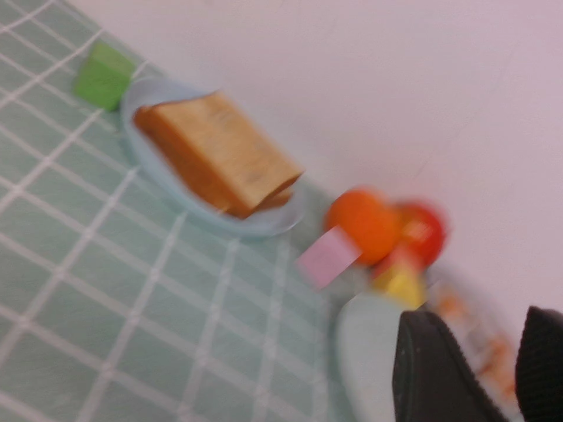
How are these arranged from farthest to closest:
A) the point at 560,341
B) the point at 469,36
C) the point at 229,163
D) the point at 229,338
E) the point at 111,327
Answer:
the point at 469,36 > the point at 229,163 > the point at 229,338 > the point at 111,327 > the point at 560,341

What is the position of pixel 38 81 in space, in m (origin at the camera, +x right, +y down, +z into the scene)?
(-0.180, -0.096, 0.395)

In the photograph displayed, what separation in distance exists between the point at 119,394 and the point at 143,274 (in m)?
0.086

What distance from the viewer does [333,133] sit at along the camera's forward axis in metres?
0.568

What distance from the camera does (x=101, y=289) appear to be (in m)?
0.297

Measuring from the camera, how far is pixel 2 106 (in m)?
0.347

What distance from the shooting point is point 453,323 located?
60.6 centimetres

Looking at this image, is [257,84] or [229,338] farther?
[257,84]

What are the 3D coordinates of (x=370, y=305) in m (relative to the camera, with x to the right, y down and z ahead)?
(0.081, 0.086, 0.479)

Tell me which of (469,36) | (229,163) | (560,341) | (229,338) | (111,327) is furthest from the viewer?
(469,36)

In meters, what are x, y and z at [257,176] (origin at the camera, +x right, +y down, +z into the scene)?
(-0.019, -0.028, 0.433)

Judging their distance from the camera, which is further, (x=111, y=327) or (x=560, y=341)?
(x=111, y=327)

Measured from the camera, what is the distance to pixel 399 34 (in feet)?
1.684

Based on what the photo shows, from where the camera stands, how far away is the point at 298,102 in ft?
1.815

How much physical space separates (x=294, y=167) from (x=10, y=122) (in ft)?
0.749

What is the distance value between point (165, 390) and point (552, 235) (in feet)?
1.658

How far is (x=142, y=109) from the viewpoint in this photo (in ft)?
1.357

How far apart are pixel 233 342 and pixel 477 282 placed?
41.2cm

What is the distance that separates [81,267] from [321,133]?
33.3cm

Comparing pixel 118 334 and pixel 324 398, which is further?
pixel 324 398

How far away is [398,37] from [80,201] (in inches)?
13.40

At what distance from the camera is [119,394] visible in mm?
260

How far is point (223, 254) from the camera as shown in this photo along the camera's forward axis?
0.406 meters
